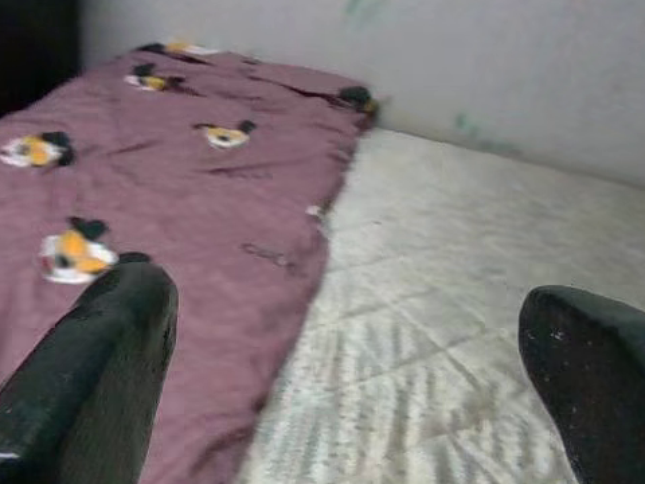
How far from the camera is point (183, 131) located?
1.035 metres

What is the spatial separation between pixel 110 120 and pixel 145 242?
0.407 metres

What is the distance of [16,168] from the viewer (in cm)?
84.1

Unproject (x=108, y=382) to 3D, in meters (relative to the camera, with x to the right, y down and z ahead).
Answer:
(-0.027, 0.018, 0.067)

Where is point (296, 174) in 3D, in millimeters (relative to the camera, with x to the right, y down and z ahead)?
(-46, -116, 958)

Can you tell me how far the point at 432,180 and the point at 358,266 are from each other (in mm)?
401

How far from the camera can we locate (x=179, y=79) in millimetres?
1223

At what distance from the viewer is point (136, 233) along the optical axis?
29.07 inches

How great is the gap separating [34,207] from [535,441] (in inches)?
27.37

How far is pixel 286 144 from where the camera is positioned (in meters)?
1.050

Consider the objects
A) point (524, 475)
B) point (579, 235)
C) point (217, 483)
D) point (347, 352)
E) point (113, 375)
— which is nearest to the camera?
point (113, 375)

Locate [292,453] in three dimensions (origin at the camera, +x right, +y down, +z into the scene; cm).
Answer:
(-2.8, 19.8, 50.2)

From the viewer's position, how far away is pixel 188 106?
112.9cm

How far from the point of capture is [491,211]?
40.99 inches

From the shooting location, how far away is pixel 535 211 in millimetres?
1078

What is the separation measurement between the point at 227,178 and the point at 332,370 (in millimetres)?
429

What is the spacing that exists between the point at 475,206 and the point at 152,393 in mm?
1013

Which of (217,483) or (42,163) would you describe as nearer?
(217,483)

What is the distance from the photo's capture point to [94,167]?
34.55 inches

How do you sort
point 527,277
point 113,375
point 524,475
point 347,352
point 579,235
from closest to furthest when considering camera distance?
point 113,375 < point 524,475 < point 347,352 < point 527,277 < point 579,235

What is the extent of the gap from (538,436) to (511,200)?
621 millimetres

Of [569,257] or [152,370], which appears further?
[569,257]

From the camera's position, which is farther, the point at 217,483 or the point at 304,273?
the point at 304,273
